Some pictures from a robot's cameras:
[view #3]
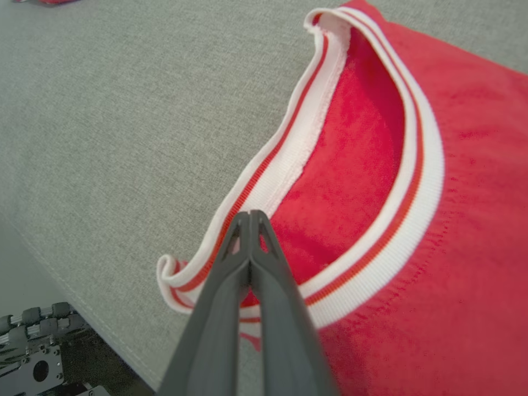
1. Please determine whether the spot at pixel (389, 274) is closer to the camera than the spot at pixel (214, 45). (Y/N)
Y
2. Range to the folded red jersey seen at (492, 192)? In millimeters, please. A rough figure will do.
97 millimetres
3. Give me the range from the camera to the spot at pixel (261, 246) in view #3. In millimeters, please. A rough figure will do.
85 millimetres
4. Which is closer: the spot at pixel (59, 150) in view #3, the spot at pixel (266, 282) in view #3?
The spot at pixel (266, 282) in view #3
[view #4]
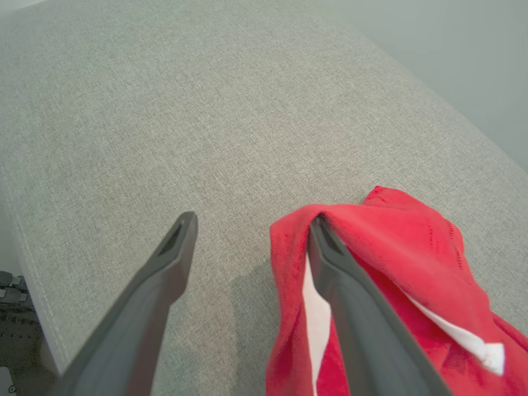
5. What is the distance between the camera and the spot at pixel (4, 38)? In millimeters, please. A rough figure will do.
284 millimetres
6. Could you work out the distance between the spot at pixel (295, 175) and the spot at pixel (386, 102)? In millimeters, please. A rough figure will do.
161 millimetres
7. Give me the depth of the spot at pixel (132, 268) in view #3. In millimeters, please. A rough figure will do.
152 millimetres
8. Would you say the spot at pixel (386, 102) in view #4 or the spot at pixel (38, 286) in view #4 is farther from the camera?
The spot at pixel (386, 102) in view #4
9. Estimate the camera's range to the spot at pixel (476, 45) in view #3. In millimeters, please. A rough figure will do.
154 millimetres
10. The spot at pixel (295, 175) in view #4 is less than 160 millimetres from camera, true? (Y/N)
N
